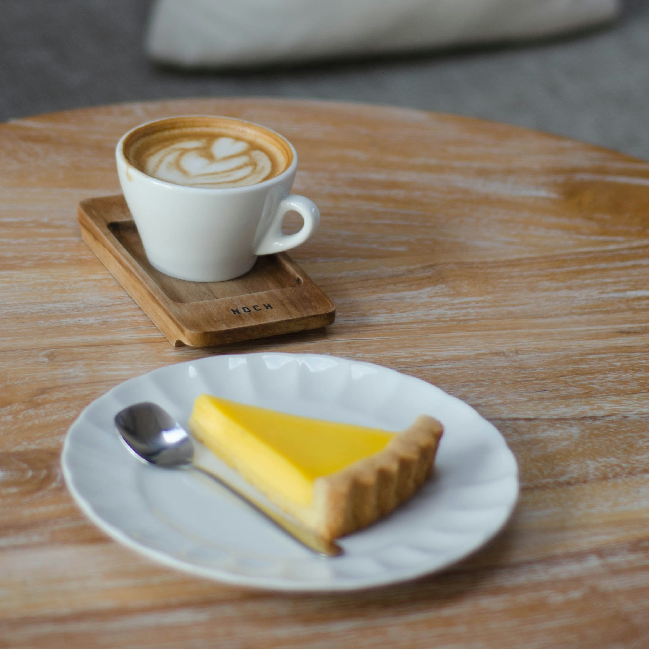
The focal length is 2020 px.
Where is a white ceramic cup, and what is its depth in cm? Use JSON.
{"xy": [212, 215], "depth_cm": 104.7}
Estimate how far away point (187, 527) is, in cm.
89.8
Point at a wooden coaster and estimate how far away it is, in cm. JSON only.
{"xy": [203, 302], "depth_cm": 105.5}
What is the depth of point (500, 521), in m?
0.896
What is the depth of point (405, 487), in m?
0.908
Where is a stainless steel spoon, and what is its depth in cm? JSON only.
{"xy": [179, 453], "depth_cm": 93.5}
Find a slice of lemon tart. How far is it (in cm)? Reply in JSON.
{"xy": [320, 461], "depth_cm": 90.6}
